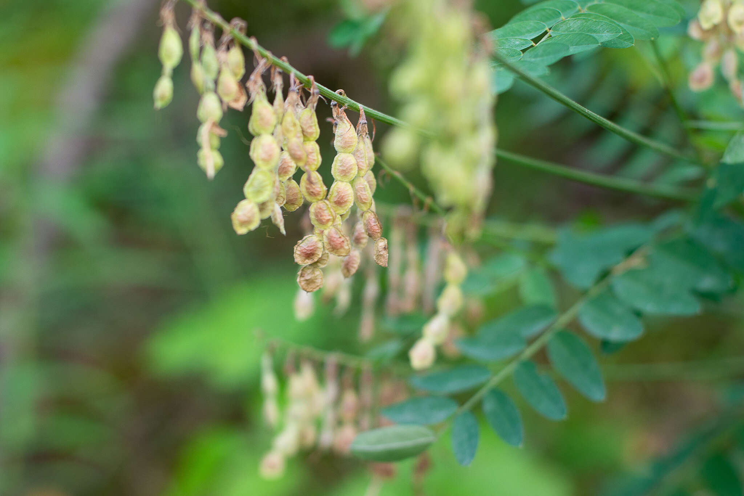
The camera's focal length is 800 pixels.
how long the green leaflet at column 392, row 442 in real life 2.3 centimeters
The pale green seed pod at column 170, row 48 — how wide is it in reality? 0.6 centimeters
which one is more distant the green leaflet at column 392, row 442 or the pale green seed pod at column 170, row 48 The green leaflet
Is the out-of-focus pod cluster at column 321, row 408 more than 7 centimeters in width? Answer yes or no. No
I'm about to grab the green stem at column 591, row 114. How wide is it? 0.2 centimeters
